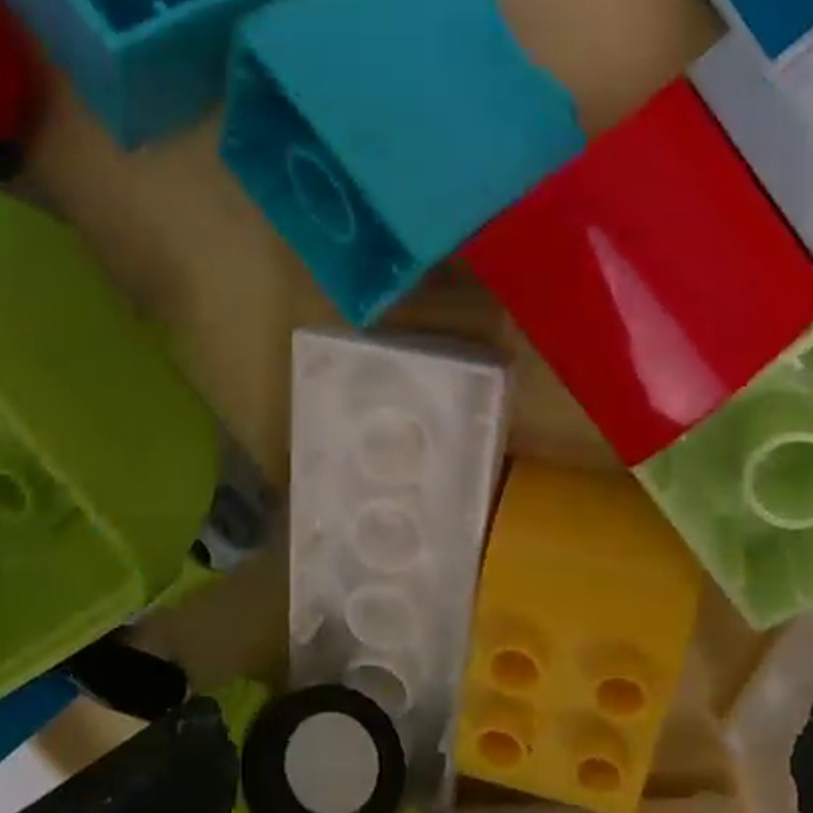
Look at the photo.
1. Which half of the picture would contain the yellow block at (582,632), right or left, after a flip that keeps the left and right edges where they are?
right
2. As a diptych made by cutting this image in two, which panel shows the yellow block at (582,632), right or left?
right
3. Someone faces the lens and wants the smaller light-green block at (811,469). Starting from the dark-rimmed wheel, which way should they reach, their left or right?
left
4. Moving the teal block at (397,127) and the dark-rimmed wheel only sideways so that one eclipses the other as seen from the camera, which does the eclipsing, the teal block at (397,127) or the dark-rimmed wheel?
the teal block
5. A rope from the camera is just long enough to reach the teal block at (397,127). Would it reach the dark-rimmed wheel too?
no
6. If the red block at (651,268) were turned to face away from the dark-rimmed wheel, which way would it face in the image, left or right?
right
